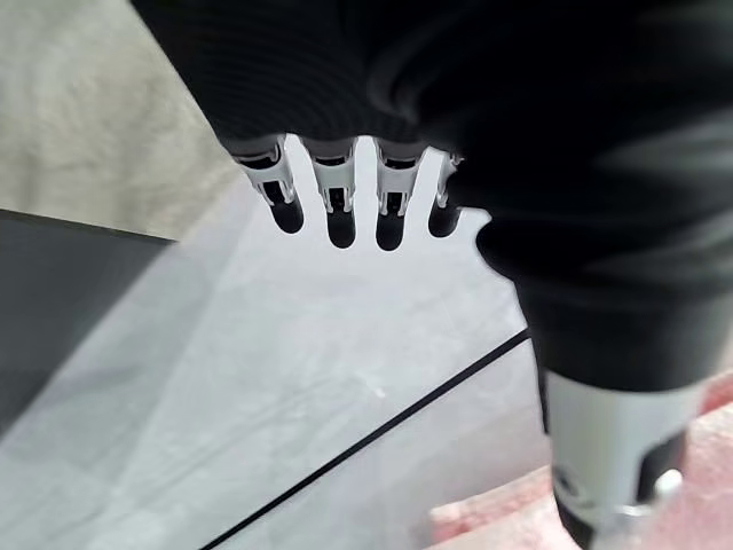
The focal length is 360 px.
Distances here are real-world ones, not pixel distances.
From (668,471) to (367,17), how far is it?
108mm

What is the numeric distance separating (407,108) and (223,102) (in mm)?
42

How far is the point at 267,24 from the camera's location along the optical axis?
5.7 cm

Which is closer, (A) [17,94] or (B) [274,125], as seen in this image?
(B) [274,125]

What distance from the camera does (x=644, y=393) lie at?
68 mm

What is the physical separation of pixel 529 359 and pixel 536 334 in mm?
168

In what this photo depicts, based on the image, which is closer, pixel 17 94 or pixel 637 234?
pixel 637 234

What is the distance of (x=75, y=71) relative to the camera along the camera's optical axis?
5.73 inches

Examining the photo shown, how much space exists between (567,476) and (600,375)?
0.116ft

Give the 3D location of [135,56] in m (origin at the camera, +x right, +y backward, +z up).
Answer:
(-0.106, -0.158, 0.108)

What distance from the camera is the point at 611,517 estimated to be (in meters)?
0.09

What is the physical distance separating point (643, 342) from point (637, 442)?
0.089 ft

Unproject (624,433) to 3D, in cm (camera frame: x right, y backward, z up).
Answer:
(5.3, -7.5, -2.8)

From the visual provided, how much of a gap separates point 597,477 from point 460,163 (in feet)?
0.26

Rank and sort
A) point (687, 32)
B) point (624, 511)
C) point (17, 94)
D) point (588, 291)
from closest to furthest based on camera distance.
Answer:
point (687, 32)
point (588, 291)
point (624, 511)
point (17, 94)

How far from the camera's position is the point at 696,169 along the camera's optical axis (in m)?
0.05

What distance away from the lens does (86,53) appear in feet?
0.47

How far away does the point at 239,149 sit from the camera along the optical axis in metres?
0.10

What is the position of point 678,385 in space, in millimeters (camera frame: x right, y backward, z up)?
(56, -66, -16)

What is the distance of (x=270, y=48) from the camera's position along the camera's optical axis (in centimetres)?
6.1

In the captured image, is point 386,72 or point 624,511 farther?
point 624,511

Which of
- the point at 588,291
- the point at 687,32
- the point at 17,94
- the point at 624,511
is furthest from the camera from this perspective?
the point at 17,94

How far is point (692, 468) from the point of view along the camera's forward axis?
16.4cm
